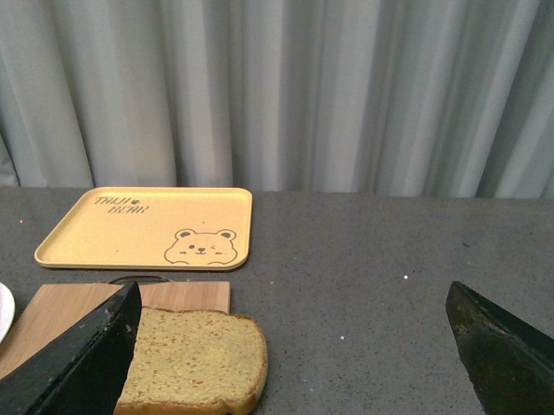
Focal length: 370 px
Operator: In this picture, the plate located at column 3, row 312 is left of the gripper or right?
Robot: Left.
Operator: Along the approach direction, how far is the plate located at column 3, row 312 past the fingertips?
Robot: It's 22.3 centimeters.
